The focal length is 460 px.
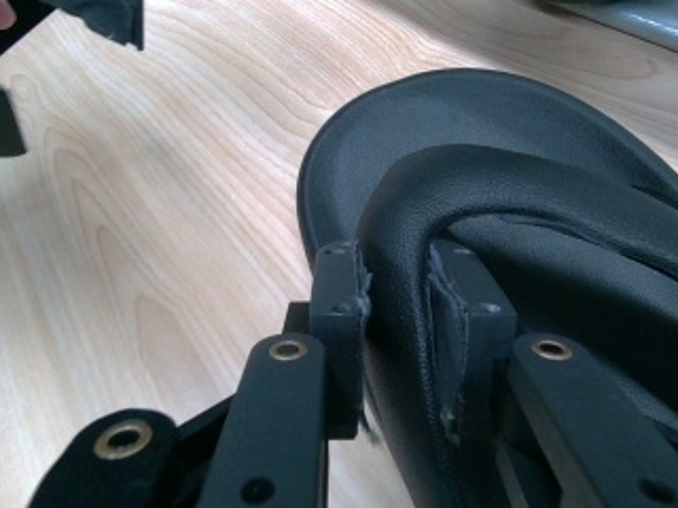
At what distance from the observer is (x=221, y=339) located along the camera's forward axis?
19.5 cm

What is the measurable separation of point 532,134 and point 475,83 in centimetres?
3.0

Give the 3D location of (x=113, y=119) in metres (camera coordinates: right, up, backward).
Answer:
(-0.143, 0.085, -0.295)

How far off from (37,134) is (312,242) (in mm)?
256

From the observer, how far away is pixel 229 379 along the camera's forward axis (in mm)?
186

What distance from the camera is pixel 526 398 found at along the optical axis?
6.4cm

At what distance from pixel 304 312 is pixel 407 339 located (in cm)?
2.1

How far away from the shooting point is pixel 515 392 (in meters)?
0.067

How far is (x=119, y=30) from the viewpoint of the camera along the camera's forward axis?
153 millimetres

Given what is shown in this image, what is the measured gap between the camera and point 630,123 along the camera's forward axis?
171 mm

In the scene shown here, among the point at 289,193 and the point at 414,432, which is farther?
the point at 289,193

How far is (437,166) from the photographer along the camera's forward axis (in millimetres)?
122

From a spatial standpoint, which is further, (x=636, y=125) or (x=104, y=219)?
(x=104, y=219)

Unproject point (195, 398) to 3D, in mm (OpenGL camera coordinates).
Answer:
(-57, -58, -187)

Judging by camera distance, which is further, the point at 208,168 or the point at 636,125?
the point at 208,168

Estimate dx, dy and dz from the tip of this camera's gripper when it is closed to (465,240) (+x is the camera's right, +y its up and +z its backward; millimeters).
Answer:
(19, 10, -4)

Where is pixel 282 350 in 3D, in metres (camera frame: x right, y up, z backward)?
(-0.009, -0.015, -0.073)

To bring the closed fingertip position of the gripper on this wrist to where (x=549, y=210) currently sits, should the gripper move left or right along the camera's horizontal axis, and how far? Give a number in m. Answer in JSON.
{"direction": "right", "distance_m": 0.038}

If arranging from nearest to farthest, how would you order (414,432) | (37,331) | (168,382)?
(414,432) → (168,382) → (37,331)

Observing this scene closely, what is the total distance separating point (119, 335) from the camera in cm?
21.6

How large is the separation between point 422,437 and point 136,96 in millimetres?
289

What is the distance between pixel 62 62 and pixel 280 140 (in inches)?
9.19

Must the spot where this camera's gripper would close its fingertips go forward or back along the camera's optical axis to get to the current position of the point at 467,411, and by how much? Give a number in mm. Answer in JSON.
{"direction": "back", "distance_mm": 33}

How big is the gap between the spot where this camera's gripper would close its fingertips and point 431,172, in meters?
0.031

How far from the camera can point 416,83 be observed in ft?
0.607

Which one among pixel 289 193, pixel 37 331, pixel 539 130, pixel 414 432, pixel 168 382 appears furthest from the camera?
pixel 37 331

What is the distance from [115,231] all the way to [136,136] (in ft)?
0.216
